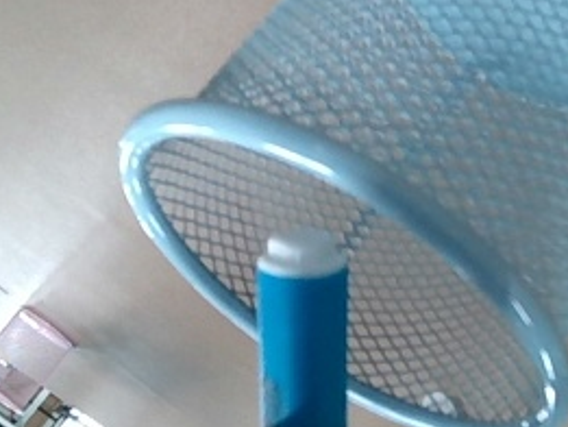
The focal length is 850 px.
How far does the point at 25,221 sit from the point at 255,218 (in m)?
0.530

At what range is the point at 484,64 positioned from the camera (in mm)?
125

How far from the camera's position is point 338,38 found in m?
0.127

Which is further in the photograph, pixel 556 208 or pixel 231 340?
pixel 231 340

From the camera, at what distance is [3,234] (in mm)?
769

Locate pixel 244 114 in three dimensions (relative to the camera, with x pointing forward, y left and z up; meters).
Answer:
(0.117, 0.005, 0.014)

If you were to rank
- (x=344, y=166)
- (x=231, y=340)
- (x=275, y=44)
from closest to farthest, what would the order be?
(x=344, y=166) → (x=275, y=44) → (x=231, y=340)

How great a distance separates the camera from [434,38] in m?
0.126

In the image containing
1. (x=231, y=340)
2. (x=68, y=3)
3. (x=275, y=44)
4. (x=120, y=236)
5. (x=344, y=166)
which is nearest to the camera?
(x=344, y=166)

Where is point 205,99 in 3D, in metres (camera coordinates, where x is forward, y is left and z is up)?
(0.128, 0.012, 0.017)

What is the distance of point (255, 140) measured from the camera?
0.115 meters

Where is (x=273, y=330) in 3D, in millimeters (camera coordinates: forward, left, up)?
(126, 1, -17)

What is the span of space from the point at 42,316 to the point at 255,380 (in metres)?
0.446

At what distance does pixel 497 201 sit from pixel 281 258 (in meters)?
0.032

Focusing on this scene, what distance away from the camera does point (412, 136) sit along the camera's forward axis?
11.7 centimetres

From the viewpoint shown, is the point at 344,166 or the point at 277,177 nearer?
the point at 344,166

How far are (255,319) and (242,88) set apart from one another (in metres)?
0.074

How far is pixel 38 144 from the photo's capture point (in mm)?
504

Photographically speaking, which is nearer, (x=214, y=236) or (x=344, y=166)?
(x=344, y=166)

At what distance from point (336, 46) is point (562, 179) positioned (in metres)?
0.040

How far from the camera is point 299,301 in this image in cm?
12.1

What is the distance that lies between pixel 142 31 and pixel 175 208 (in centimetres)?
16.5

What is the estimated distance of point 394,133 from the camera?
117 mm
